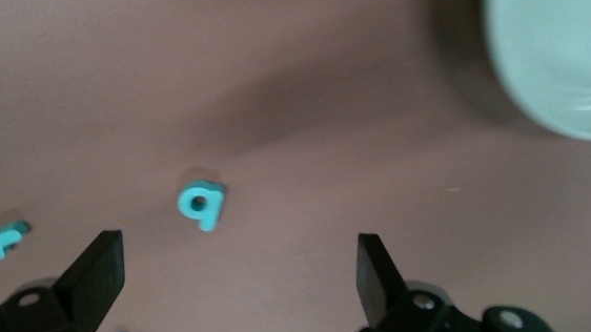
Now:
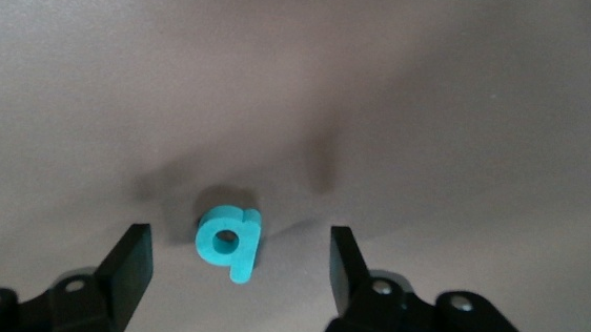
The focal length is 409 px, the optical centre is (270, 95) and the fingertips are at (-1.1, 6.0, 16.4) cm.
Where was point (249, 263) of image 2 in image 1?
[214, 218]
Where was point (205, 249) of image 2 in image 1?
[184, 207]
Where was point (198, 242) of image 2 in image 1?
[179, 202]
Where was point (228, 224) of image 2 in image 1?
[201, 192]
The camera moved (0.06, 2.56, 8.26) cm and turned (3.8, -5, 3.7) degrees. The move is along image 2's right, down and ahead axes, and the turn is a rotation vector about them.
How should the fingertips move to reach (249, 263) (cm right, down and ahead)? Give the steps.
Same point in image 1: (214, 218)
Lens distortion: small, but the shift is too small to rely on once the turn is undone
Estimated depth ~ 16.2 cm
Right of the camera = (x - centre x) * depth / focal length = (249 - 270) * 16.2 / 409 = -0.8 cm
Down from the camera = (y - centre y) * depth / focal length = (263 - 95) * 16.2 / 409 = 6.7 cm
Offset = (right, down, depth) - fingertips = (-0.8, 6.7, 16.2) - (-1.1, 6.0, 16.4) = (0.3, 0.7, -0.2) cm
Between the fingers? yes
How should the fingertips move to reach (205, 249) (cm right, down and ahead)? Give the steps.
Same point in image 1: (184, 207)
Lens distortion: small
Without the rotation = (184, 207) rotated by (-3.8, 5, -3.7) degrees = (228, 239)
Disparity in x = 228 - 205 = 23 px
Pixels from centre = 228 - 270 = -42 px
Depth = (focal length * move right - pixels from centre * move ahead) / disparity = (409 * 0.06 - (-42) * 8.26) / 23 = (24.54 - (-346.92)) / 23 = 371.46 / 23 = 16.2 cm
Right of the camera = (x - centre x) * depth / focal length = (205 - 270) * 16.2 / 409 = -2.6 cm
Down from the camera = (y - centre y) * depth / focal length = (249 - 95) * 16.2 / 409 = 6.1 cm
Offset = (right, down, depth) - fingertips = (-2.6, 6.1, 16.2) - (-1.1, 6.0, 16.4) = (-1.5, 0.1, -0.2) cm
Between the fingers? yes
